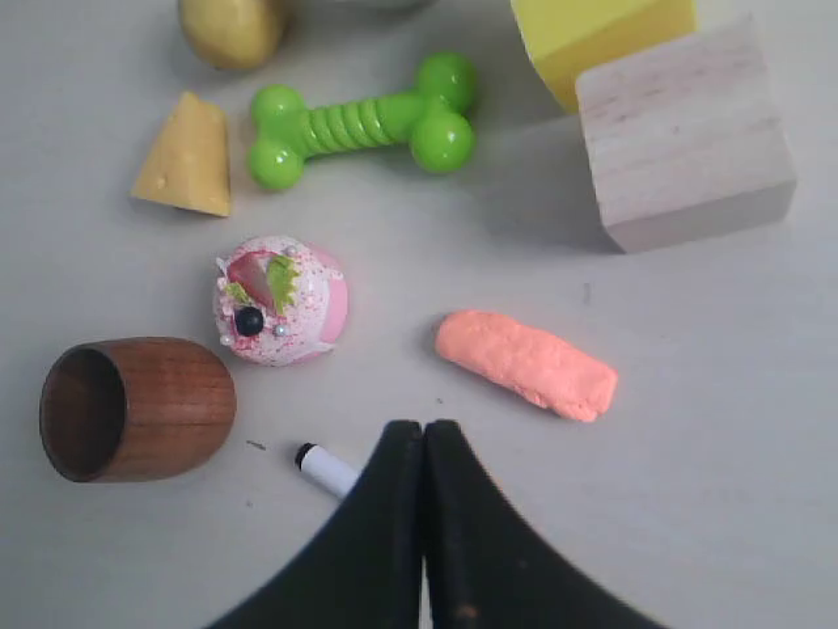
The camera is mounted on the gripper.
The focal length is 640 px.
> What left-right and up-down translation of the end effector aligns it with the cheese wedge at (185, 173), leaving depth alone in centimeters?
13.1 cm left, 0.6 cm up.
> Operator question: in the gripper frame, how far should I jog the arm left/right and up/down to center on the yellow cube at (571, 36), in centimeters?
5.8 cm right, 7.7 cm up.
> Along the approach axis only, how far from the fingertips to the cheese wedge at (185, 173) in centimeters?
About 27.0 cm.
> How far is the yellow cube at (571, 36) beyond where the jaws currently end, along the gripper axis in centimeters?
About 16.0 cm.
